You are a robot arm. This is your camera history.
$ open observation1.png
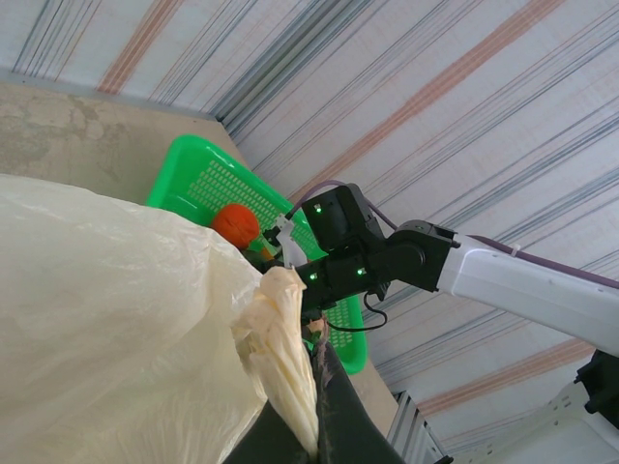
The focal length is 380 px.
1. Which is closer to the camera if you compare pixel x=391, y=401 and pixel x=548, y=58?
pixel x=548, y=58
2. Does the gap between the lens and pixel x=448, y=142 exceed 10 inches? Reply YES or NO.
YES
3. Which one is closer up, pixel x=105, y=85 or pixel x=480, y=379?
pixel x=105, y=85
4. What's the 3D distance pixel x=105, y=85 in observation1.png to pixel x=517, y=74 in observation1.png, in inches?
27.3 inches
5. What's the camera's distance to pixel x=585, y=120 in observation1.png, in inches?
23.9 inches
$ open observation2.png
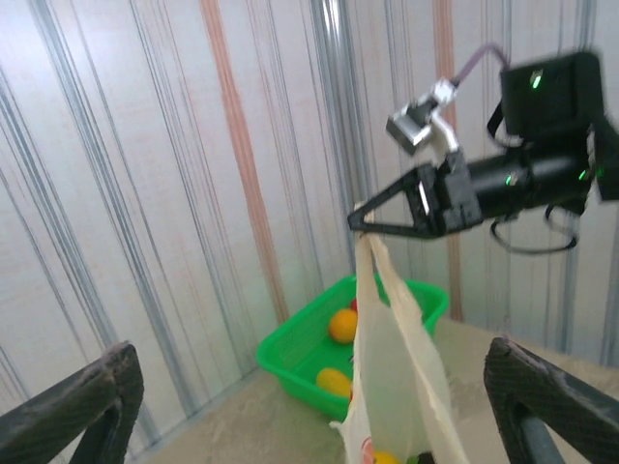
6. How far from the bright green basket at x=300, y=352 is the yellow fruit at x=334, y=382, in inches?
5.9 inches
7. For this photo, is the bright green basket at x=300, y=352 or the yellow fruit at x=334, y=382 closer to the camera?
the yellow fruit
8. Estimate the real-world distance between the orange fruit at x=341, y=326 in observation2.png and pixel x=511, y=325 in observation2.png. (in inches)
14.8 inches
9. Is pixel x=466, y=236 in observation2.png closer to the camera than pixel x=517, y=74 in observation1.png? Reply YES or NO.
NO
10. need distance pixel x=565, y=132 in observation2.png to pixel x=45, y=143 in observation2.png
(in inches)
24.7 inches
